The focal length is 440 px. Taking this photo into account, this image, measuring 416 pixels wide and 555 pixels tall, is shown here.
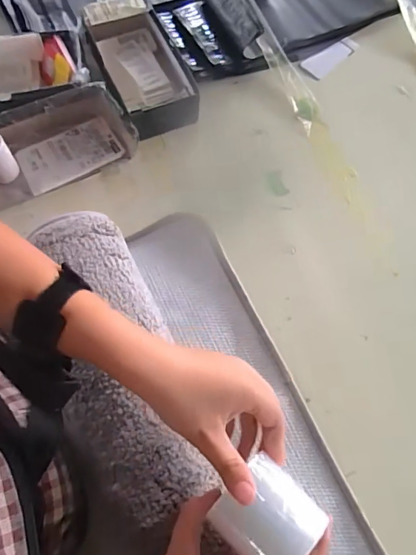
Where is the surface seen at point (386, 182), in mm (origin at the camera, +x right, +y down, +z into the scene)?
(253, -135, 624)

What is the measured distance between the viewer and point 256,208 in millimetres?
607

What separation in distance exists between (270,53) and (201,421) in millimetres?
608

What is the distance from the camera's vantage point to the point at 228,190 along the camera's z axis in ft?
2.000

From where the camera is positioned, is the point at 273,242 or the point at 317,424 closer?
the point at 317,424

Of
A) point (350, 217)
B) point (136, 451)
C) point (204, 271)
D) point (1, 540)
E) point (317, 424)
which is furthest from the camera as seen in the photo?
point (350, 217)

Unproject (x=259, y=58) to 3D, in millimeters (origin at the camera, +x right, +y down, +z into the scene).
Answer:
(83, -348, 693)

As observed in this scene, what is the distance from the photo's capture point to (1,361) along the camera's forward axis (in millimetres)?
350

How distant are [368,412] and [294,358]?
0.335ft

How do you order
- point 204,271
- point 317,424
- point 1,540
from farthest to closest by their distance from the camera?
point 204,271 → point 317,424 → point 1,540

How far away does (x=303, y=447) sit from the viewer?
48.8cm

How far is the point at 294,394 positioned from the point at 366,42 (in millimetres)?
590

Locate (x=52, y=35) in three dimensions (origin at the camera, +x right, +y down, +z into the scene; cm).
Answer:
(-23.3, -36.2, 64.2)

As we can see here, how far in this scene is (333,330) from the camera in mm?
549

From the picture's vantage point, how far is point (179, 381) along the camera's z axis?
0.310 meters

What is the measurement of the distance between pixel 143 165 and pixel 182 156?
5.7 centimetres

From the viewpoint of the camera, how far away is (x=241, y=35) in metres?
0.659

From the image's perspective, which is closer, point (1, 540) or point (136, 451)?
point (1, 540)

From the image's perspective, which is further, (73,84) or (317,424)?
(73,84)

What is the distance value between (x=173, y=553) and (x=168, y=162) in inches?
18.78

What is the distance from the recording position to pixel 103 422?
39.7 cm

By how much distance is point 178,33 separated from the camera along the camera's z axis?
707mm

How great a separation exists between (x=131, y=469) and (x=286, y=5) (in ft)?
2.535
